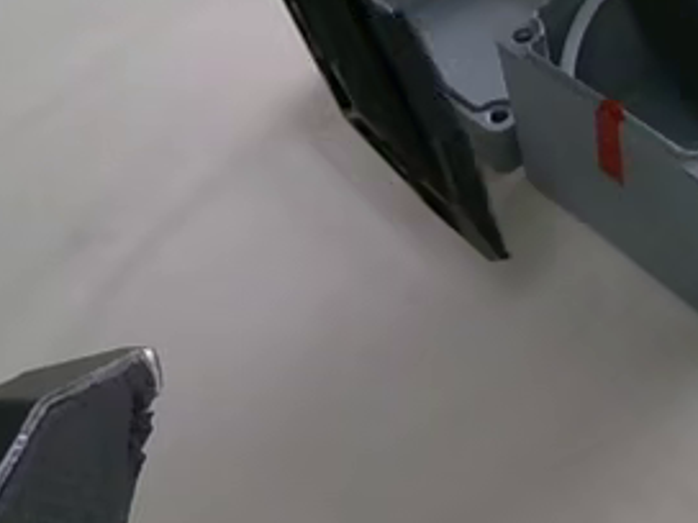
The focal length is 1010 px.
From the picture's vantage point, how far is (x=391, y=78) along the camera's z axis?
8.29 inches

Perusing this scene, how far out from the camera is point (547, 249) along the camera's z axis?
0.785 ft

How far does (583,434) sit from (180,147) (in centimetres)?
15.7

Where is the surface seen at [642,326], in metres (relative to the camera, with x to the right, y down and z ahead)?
(0.065, 0.014, 0.219)

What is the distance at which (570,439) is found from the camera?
0.20 metres

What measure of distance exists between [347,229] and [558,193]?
5.4 centimetres

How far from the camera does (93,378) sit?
3.48 inches

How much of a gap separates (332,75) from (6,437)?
15.5 centimetres

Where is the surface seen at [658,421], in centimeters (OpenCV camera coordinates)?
(6.4, 3.3, 20.2)

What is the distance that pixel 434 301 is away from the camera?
0.776 feet

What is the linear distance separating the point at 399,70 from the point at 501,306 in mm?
59

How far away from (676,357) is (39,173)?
0.20 m

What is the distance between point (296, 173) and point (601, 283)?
0.09 m

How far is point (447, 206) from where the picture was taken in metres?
0.22

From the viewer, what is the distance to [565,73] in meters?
0.22

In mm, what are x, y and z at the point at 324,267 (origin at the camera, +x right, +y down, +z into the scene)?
(-6, 2, 253)

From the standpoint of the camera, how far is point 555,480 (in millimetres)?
198

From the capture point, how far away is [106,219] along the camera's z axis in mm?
292
